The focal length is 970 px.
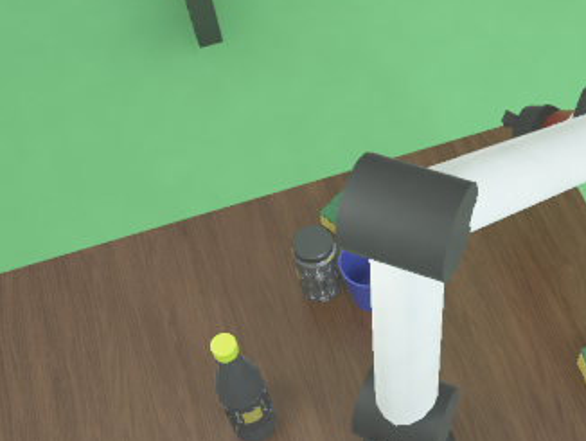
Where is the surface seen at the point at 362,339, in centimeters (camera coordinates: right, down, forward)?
(10.0, 17.0, 138.7)

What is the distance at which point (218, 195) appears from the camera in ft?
8.934

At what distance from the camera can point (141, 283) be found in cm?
149.0

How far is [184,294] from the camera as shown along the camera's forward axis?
1.469m

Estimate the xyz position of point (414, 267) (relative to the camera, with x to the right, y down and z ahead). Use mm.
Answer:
(106, 41, 843)

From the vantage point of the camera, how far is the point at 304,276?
1373 mm

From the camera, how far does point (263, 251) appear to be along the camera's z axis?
1495 millimetres

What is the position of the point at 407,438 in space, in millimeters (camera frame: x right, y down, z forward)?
(131, 249, 1103)

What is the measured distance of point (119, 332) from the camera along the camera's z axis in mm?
1447

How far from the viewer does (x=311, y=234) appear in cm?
135.4

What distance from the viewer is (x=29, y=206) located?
2.784 meters

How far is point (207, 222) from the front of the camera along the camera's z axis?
60.60 inches
